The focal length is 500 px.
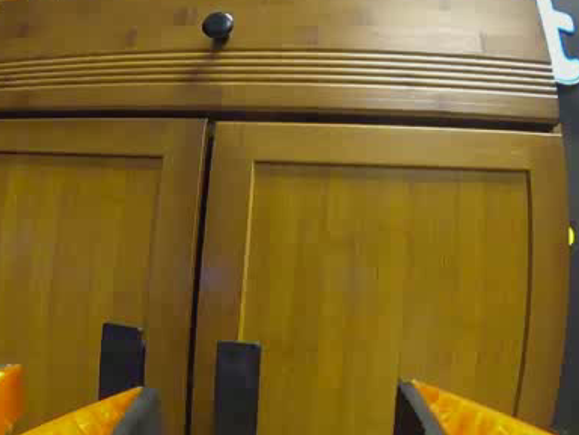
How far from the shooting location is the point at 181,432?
306 millimetres

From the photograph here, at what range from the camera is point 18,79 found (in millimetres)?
343

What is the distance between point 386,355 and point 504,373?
8.5 cm

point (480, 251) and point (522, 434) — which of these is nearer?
point (522, 434)

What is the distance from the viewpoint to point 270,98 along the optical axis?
32.6 centimetres

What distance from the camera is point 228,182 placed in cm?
32.4

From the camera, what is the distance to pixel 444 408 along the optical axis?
125mm

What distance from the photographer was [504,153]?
0.31 meters

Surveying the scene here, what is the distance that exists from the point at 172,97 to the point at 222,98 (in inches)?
1.49

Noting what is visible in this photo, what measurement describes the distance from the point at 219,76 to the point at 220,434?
282 mm

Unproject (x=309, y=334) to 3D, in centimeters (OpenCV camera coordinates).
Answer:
(1.4, 8.8, 30.9)

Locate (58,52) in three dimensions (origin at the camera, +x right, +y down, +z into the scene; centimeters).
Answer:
(-19.3, -15.2, 34.5)

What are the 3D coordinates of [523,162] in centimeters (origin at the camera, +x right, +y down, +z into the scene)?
(16.3, -4.0, 30.4)

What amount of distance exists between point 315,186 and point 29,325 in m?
0.25

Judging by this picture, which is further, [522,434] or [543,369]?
[543,369]

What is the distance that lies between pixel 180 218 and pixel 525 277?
0.24 m

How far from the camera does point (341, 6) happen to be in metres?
0.33

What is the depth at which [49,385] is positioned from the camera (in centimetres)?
31.8

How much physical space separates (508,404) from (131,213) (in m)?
0.31

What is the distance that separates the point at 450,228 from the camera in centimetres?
30.7
